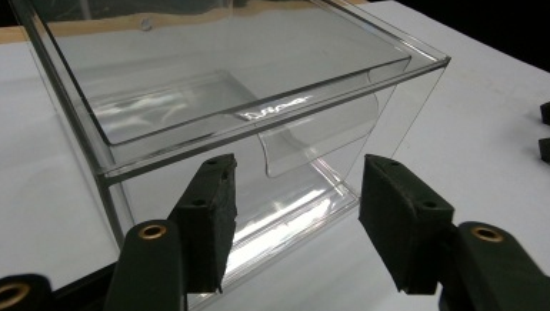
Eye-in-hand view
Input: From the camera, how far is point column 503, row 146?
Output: 31.2 cm.
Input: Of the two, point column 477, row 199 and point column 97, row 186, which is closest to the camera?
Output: Point column 97, row 186.
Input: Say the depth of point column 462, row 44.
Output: 50.9 cm.
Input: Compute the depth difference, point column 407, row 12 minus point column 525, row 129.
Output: 24.1 cm.
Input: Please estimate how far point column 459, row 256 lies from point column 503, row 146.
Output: 31.1 cm.
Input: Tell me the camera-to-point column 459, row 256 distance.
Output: 6.6 cm.
